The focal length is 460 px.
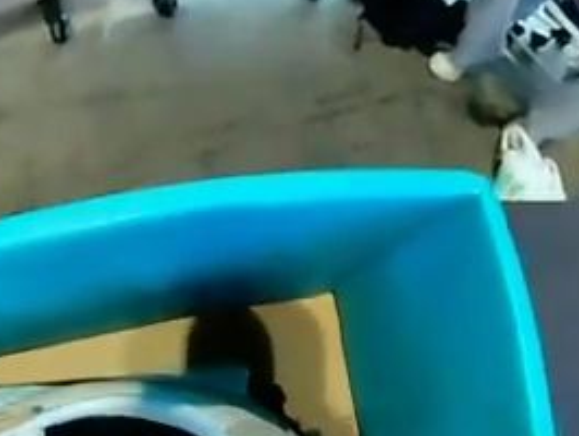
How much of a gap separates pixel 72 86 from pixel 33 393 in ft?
3.940

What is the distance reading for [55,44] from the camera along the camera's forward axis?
1.172m

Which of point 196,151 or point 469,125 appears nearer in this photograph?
point 196,151

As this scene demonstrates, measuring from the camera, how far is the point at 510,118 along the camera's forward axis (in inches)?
56.89

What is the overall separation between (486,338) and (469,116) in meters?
1.421

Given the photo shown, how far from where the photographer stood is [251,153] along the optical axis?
115.0cm

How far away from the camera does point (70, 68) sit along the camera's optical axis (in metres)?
1.149

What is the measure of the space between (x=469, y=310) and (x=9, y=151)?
119.8 centimetres

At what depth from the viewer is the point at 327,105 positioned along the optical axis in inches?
49.69

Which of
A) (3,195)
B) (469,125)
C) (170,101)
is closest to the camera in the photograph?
(3,195)

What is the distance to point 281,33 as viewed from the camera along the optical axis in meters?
1.333

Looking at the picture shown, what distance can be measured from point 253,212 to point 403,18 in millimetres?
1487

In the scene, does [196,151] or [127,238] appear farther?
[196,151]

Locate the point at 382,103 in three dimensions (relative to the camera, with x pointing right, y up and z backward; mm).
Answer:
(267, 347, -1313)

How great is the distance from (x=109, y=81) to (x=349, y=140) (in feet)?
2.171

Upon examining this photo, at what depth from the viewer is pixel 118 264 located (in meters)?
0.120

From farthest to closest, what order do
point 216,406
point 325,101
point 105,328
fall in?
point 325,101 → point 105,328 → point 216,406

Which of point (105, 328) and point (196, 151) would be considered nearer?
point (105, 328)

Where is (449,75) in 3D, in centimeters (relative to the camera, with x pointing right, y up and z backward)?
(51.4, 49.6, -141.0)

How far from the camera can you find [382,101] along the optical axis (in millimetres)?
1317

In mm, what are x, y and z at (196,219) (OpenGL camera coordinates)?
(-21, 0, -105)

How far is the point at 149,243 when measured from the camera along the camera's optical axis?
11.1 cm

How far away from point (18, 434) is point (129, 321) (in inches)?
3.54
